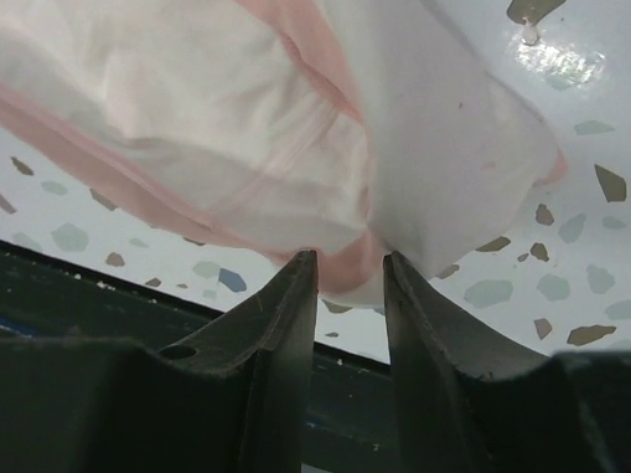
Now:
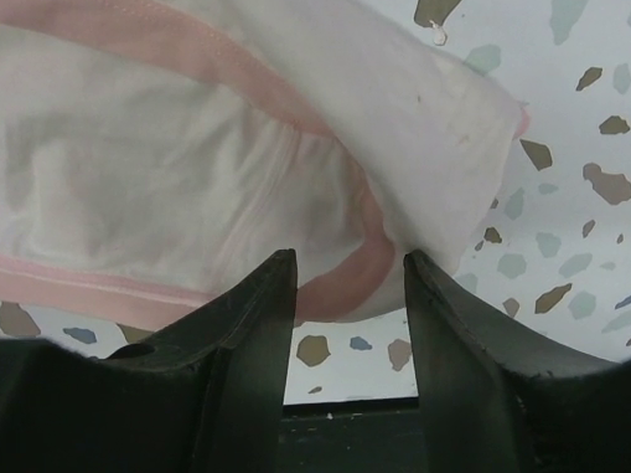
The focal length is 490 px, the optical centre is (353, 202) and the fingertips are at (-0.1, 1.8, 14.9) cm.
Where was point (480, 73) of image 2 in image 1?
[557, 90]
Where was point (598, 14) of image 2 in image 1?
out of view
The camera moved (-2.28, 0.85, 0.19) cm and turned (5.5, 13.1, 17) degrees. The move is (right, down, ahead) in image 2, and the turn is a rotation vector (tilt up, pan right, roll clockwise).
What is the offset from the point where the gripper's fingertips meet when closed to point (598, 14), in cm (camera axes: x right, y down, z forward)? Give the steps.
In image 1: out of view, so can't triangulate
Depth by eye ≈ 15.7 cm
Right of the camera ≈ 8.0 cm
Down from the camera ≈ -6.1 cm
Offset = (right, down, depth) - fingertips = (8.0, -6.1, 15.7) - (-0.1, 1.8, 14.9) = (8.1, -7.9, 0.8) cm
Between the fingers? no
